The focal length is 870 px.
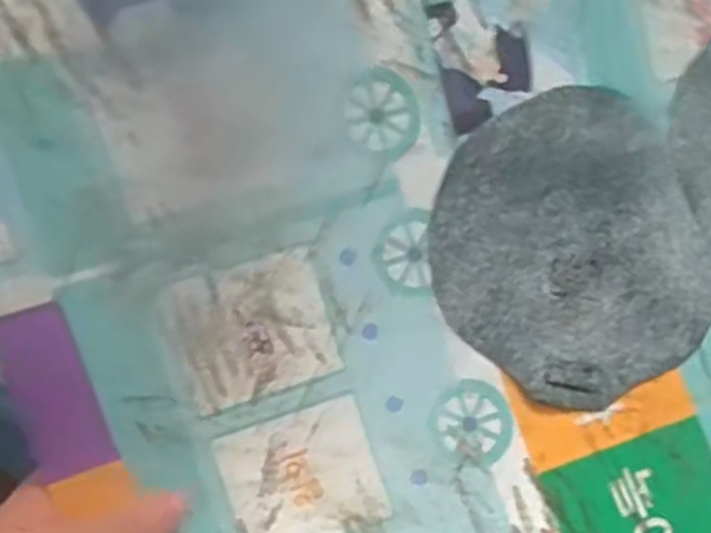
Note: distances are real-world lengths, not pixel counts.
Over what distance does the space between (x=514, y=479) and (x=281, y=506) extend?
0.354 ft

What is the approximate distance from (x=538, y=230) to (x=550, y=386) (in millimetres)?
76

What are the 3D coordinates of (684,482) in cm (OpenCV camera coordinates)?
(16.0, 10.5, 39.7)

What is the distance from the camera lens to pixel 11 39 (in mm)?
362

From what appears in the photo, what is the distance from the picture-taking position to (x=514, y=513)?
39.0 cm

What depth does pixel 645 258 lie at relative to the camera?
42.0cm

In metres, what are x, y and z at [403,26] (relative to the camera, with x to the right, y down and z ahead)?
(0.023, -0.107, 0.402)

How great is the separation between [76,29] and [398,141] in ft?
0.455

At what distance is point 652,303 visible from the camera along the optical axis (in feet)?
1.366

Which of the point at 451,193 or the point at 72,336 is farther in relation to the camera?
the point at 451,193

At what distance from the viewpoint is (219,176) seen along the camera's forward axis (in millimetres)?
386

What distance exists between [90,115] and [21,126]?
0.025 meters

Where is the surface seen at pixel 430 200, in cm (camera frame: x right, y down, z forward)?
(3.7, -3.0, 41.0)

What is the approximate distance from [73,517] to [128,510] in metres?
0.022

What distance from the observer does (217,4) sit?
380mm

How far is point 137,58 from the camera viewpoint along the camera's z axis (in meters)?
0.374

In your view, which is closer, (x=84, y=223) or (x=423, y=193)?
(x=84, y=223)

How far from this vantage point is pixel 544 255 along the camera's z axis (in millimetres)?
416

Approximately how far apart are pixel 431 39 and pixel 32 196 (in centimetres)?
18.4

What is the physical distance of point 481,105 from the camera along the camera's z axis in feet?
1.359
